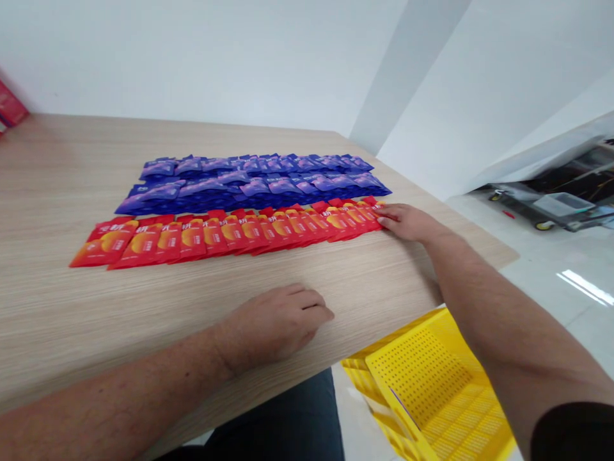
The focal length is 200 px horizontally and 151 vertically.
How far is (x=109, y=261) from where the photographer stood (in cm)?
28.8

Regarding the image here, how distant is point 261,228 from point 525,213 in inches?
108.96

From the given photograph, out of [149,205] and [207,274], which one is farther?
[149,205]

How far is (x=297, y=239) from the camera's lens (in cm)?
36.9

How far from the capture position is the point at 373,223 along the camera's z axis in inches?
17.53

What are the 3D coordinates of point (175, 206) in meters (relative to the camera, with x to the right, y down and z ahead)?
(-0.256, -0.062, 0.383)

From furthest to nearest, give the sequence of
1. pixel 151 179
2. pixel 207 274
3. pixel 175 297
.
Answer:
pixel 151 179 > pixel 207 274 > pixel 175 297

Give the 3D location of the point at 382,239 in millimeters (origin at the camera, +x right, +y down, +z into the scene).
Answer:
(162, 27, 432)

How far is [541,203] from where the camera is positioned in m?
1.889

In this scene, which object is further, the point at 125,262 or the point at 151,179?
the point at 151,179

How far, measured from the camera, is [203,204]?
395 millimetres

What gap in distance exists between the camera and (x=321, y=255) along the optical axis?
37.5 cm

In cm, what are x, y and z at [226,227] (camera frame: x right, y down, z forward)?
(-14.9, -0.8, 36.7)

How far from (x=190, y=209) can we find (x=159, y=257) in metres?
0.149

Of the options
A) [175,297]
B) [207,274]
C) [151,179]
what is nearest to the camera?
[175,297]

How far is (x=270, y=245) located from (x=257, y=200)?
0.460 ft

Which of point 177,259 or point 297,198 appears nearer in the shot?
point 177,259

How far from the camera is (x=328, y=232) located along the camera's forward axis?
395mm

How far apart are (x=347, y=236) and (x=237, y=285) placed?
0.237 meters

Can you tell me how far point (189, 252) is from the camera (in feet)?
1.029

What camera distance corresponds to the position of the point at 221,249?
0.330 meters

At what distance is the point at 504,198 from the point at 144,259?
3047 mm

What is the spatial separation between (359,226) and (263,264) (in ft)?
0.737
